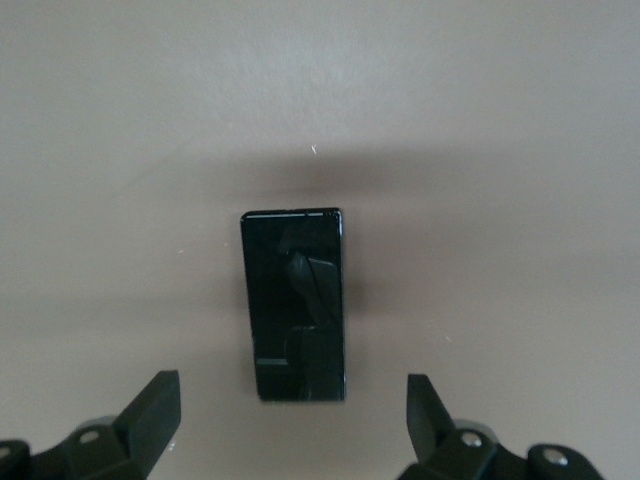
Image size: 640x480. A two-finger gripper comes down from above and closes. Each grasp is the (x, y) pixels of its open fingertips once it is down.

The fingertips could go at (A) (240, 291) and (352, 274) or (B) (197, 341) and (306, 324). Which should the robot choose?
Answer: A

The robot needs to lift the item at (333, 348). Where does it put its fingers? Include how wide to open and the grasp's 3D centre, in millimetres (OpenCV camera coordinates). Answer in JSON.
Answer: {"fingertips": [[237, 310], [356, 306]], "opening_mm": 90, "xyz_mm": [-19, 50, 292]}

